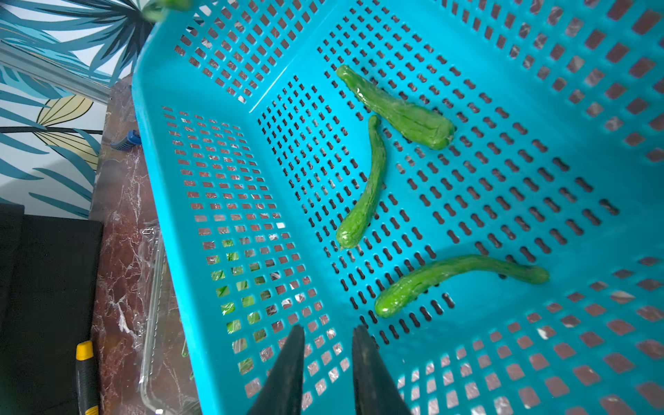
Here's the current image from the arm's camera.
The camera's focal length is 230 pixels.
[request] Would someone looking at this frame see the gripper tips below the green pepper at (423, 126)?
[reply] Yes.
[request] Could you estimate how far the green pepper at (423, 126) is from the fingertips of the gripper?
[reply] Around 14.5 cm, I'd say.
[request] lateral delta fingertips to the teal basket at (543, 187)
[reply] Just about 13.3 cm right.
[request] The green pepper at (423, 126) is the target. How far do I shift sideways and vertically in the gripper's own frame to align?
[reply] It's 6.9 cm right and 6.0 cm up.
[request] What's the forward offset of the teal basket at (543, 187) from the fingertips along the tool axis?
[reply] 7.2 cm in the pointing direction.
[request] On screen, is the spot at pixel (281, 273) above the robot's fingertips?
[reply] Yes.
